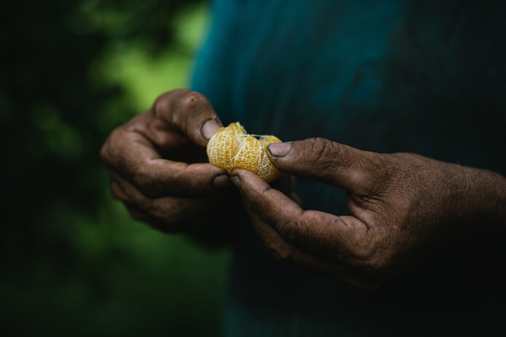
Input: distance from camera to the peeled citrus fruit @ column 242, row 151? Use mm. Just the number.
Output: 310
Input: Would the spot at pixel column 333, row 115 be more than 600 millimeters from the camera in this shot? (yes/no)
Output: no
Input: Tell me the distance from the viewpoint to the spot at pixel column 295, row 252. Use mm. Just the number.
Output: 289
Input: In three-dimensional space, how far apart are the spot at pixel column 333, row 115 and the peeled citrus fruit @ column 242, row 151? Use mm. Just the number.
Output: 75
